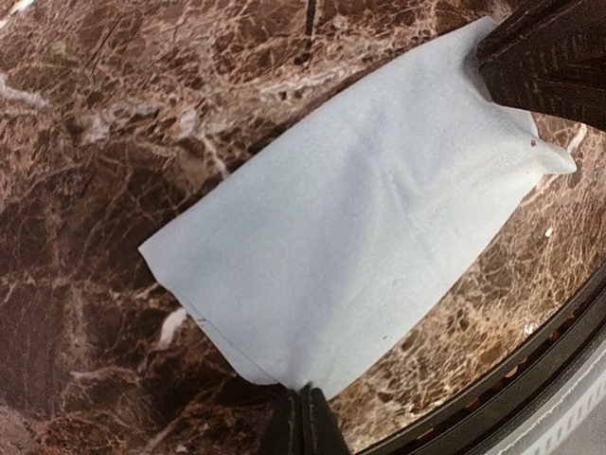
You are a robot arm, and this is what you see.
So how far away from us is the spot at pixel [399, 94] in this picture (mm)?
84
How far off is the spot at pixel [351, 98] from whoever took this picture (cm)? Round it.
8
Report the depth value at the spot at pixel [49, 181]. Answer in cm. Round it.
7
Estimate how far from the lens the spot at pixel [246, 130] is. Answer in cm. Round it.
8
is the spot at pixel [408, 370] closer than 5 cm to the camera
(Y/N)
N
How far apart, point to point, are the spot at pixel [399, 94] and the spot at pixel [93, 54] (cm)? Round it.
9
